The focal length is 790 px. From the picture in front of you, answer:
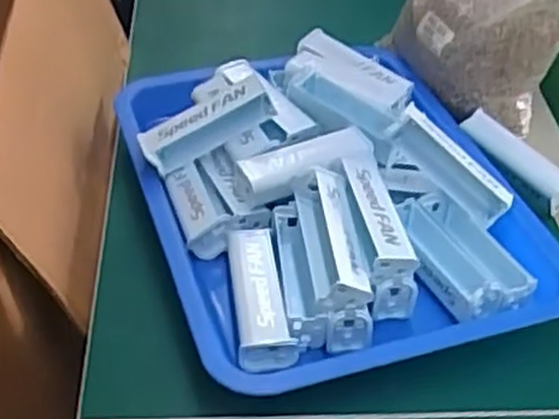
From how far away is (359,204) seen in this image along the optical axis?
532 mm

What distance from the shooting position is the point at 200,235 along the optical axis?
1.796 feet

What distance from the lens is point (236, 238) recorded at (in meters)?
0.551

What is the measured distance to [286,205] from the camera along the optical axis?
21.96 inches

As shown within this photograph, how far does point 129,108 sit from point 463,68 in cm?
27.8

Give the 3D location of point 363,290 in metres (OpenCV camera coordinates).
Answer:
(0.051, 0.050, 0.486)

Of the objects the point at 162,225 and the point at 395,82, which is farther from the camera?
the point at 395,82

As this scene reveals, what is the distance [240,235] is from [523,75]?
281 mm

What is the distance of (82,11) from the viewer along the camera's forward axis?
615 millimetres

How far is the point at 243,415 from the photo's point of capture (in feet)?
1.565

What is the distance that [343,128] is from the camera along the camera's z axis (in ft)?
1.973

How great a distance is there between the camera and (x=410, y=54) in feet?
2.335

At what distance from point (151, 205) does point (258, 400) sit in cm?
16.6

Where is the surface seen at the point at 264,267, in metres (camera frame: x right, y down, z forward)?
(-0.010, 0.039, 0.527)

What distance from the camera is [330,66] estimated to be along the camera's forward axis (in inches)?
26.18

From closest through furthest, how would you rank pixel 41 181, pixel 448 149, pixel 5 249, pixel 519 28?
pixel 5 249 → pixel 41 181 → pixel 448 149 → pixel 519 28

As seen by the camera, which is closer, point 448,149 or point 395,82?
point 448,149

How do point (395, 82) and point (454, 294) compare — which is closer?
point (454, 294)

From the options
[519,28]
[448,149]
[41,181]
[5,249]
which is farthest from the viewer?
[519,28]

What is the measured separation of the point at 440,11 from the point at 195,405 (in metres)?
0.387

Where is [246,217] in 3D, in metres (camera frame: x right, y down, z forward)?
(-0.023, 0.006, 0.559)

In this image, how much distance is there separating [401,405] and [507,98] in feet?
0.991

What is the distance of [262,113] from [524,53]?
0.226m
